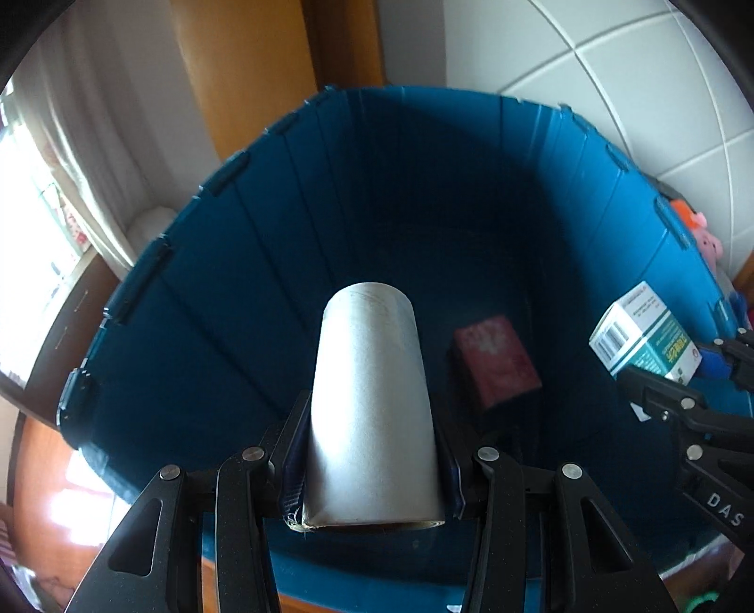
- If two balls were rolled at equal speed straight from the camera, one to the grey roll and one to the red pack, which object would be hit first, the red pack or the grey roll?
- The grey roll.
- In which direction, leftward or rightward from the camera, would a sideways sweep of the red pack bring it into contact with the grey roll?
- Leftward.
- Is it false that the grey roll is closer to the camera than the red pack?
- No.
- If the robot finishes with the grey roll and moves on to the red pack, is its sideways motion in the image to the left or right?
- Right.
